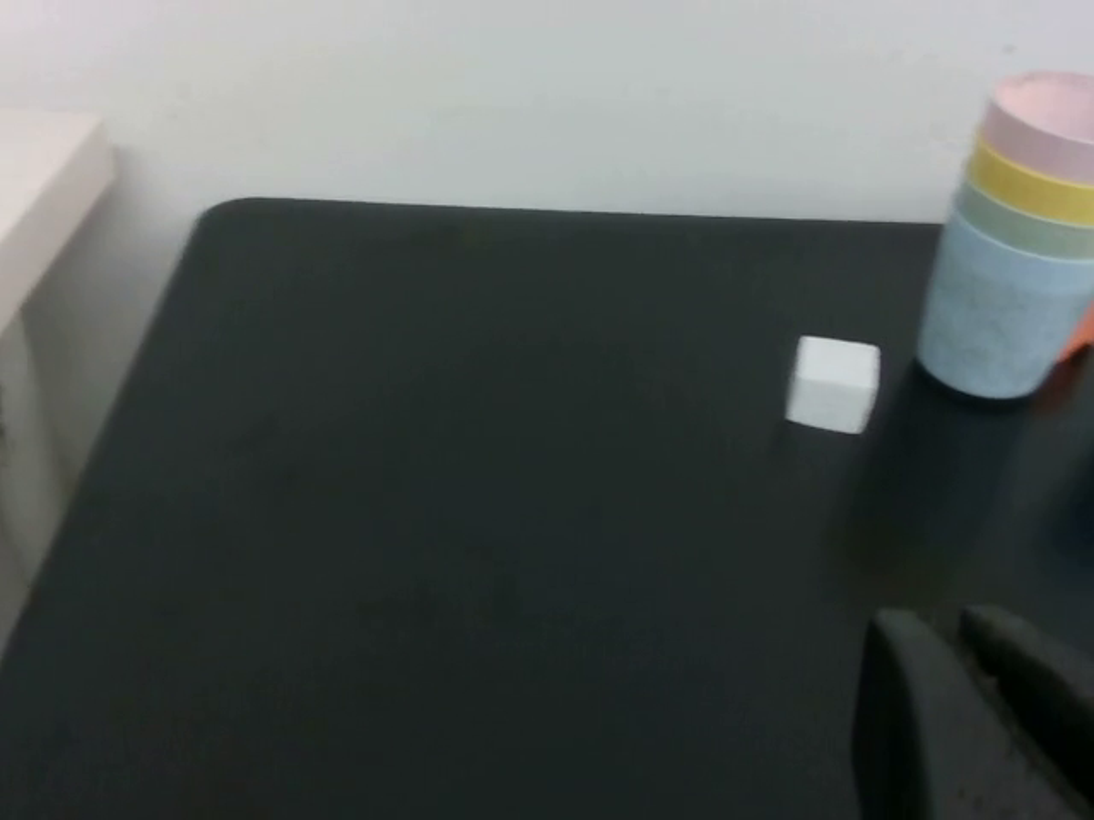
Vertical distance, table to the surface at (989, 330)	0.042 metres
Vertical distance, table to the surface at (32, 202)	0.063 metres
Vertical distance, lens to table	0.297 metres
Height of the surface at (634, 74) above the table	0.086 metres
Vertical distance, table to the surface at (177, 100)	0.058 metres
